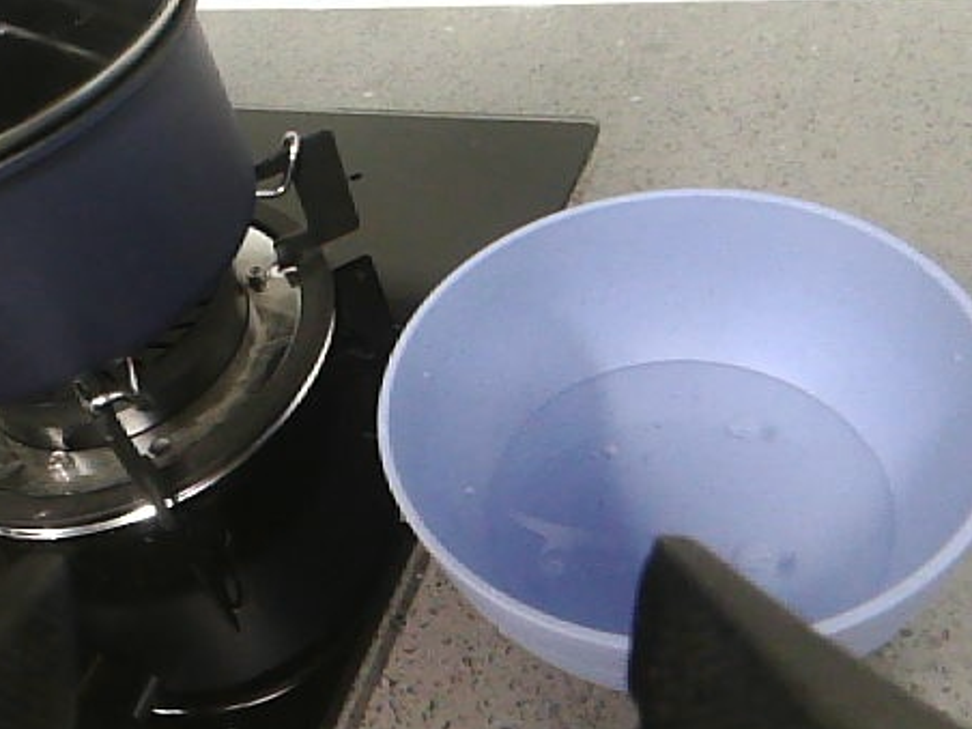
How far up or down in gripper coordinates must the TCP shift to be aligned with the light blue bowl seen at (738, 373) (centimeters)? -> down 5.3 centimeters
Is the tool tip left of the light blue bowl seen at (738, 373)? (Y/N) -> Y
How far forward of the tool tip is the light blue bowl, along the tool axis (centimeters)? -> 19.8 centimeters
